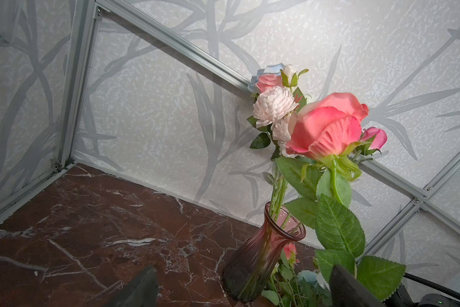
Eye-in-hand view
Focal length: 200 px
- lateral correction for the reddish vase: right
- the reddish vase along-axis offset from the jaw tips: 23.3 centimetres
